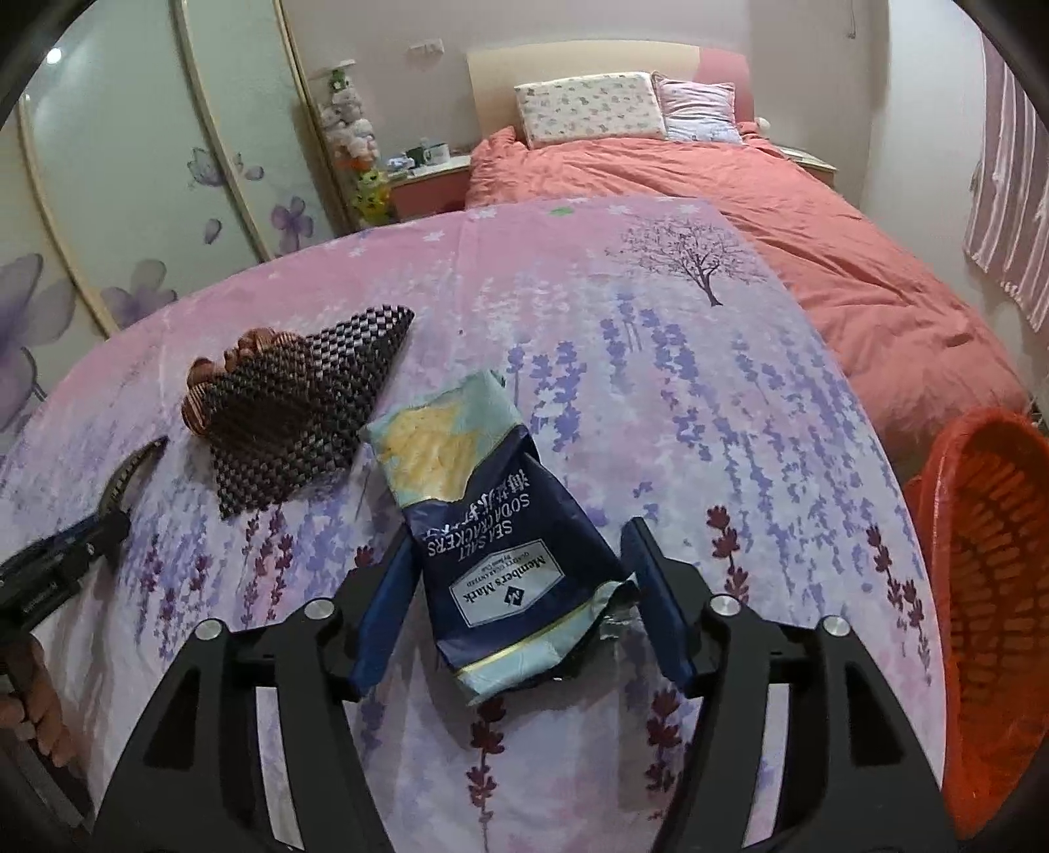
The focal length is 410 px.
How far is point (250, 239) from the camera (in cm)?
119.5
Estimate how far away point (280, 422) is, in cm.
16.6
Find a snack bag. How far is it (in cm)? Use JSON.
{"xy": [518, 573], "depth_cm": 10.2}
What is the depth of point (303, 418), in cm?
16.9
